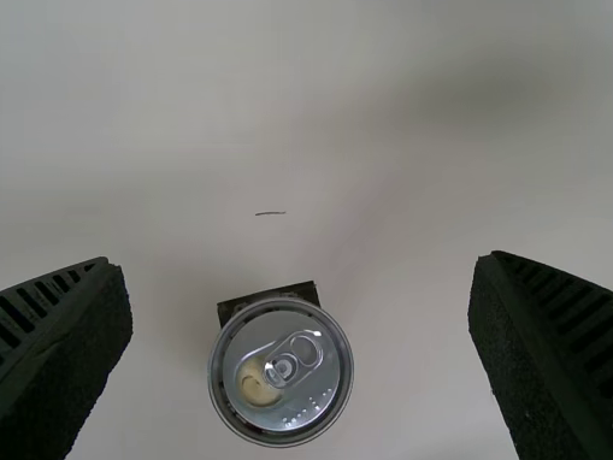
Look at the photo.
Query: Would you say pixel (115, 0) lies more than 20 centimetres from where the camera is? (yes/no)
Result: Yes.
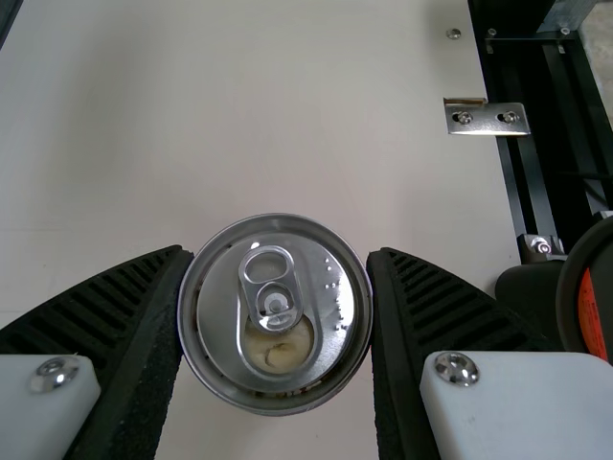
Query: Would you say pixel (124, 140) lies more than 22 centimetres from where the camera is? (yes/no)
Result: Yes.
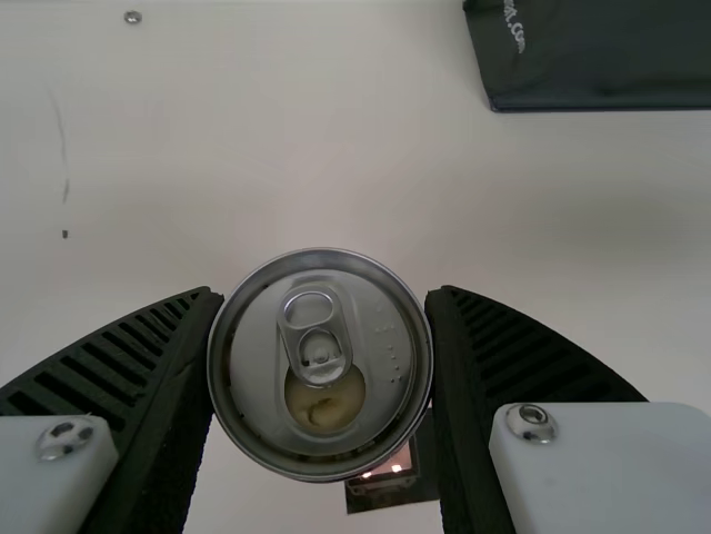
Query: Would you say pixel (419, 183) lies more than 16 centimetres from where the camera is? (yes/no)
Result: Yes.
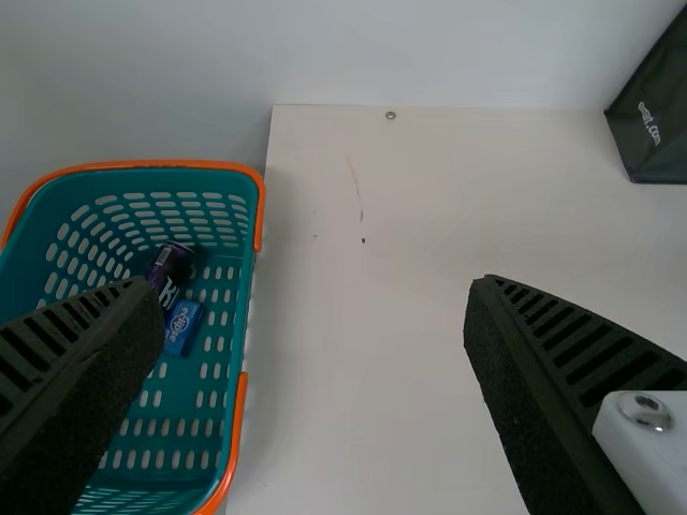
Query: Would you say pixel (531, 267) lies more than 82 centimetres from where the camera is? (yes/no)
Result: No.
